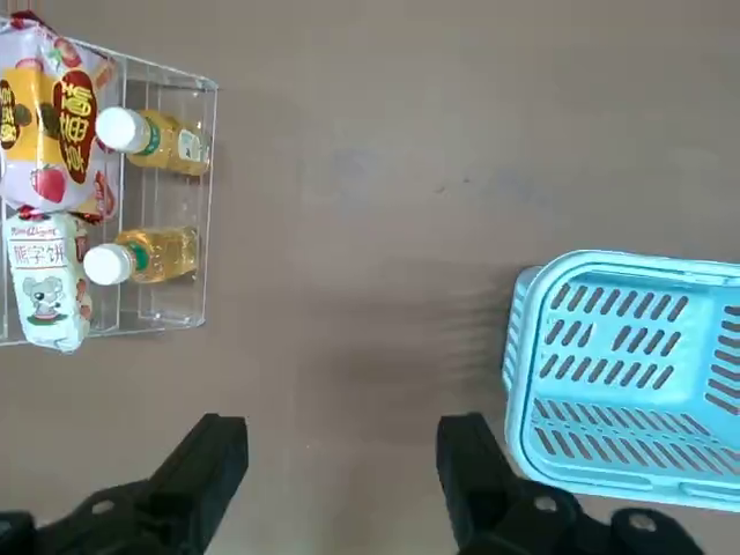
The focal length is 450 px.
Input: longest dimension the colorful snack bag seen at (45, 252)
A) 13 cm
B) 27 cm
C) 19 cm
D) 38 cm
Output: A) 13 cm
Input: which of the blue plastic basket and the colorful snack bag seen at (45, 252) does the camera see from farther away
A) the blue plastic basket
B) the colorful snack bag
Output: A) the blue plastic basket
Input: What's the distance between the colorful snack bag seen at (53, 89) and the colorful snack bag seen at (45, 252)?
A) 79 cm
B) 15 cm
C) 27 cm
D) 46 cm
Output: B) 15 cm
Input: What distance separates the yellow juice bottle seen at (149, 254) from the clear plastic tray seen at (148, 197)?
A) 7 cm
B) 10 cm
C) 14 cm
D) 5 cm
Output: C) 14 cm
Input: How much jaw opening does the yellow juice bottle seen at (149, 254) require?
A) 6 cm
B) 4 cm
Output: A) 6 cm
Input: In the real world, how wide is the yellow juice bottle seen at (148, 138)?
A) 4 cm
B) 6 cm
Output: B) 6 cm
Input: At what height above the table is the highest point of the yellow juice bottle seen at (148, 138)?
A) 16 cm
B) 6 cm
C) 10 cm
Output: A) 16 cm
